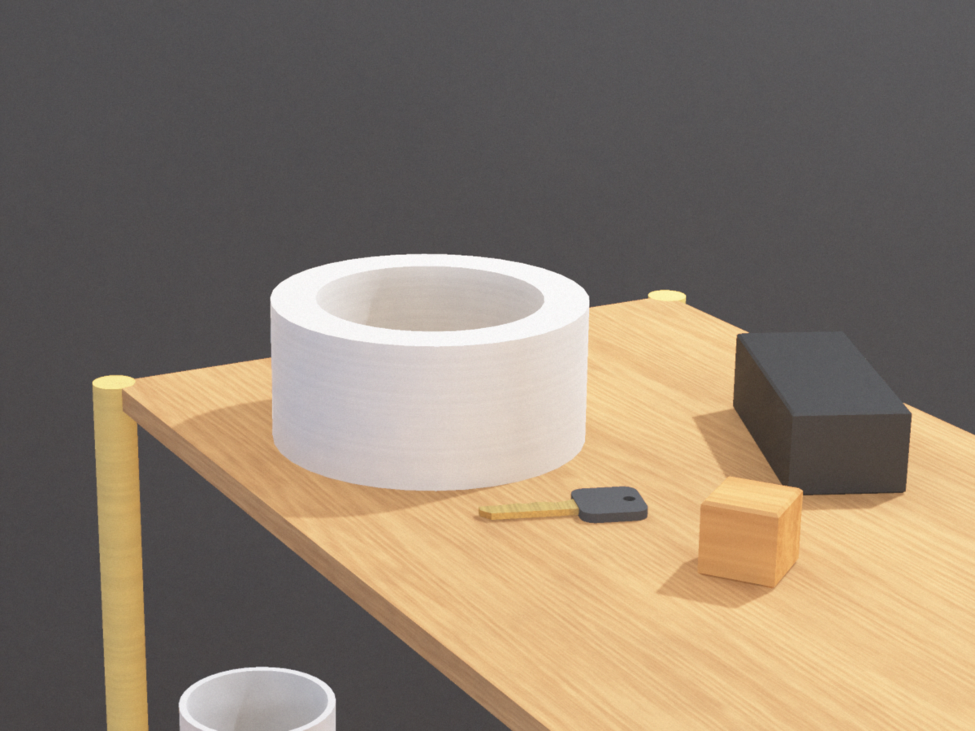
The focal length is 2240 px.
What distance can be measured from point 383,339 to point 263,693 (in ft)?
1.092

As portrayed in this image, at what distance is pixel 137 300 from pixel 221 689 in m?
0.373

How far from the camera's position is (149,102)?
125.7cm

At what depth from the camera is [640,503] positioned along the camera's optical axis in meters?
0.691

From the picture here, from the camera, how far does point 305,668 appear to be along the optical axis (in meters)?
1.370

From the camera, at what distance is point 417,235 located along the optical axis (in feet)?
4.215

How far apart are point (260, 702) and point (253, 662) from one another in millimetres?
385

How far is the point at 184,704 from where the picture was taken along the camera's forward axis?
3.117 ft

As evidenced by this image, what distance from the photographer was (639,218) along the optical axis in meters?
1.284

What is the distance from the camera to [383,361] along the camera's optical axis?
695 mm

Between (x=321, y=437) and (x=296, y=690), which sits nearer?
(x=321, y=437)

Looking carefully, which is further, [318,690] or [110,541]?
[318,690]

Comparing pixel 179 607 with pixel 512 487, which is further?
pixel 179 607

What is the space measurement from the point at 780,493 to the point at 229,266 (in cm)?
69.0

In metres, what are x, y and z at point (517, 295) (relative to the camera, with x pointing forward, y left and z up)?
(0.766, -0.010, 0.024)

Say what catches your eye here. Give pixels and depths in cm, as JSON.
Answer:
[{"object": "key", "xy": [579, 505], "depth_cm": 68.8}]

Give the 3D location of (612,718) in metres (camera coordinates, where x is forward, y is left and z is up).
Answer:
(0.562, -0.031, -0.089)

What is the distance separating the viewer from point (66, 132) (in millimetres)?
1261
